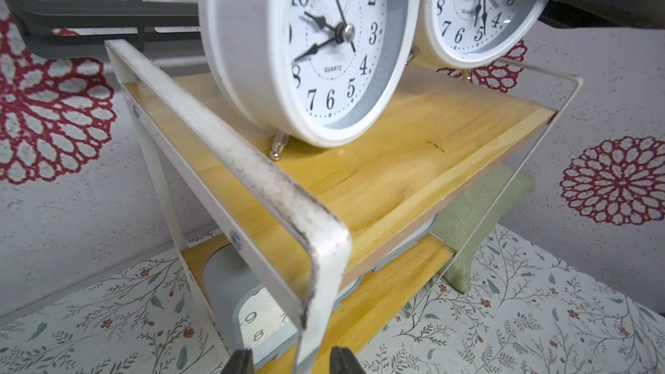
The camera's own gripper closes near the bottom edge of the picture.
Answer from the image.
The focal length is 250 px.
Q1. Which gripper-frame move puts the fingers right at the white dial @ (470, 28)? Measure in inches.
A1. right: 4.6, up: 4.6 and forward: 5.6

